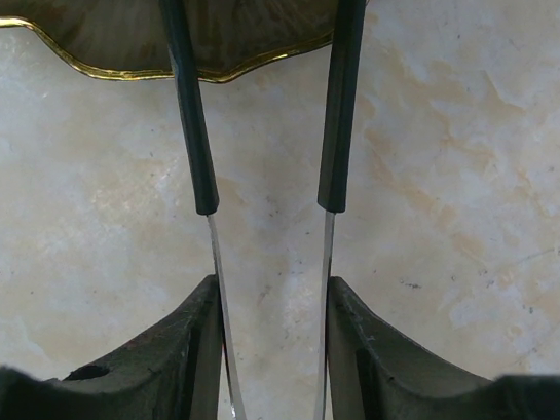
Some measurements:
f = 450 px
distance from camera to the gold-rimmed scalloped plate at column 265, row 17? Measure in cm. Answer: About 15.6 cm.
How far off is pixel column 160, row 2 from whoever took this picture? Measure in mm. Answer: About 148 mm.
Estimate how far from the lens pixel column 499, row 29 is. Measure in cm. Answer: About 19.6 cm.
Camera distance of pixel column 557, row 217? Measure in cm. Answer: About 21.1 cm.
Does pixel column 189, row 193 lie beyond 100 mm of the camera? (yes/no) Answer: Yes.
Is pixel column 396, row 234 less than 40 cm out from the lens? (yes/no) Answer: Yes.
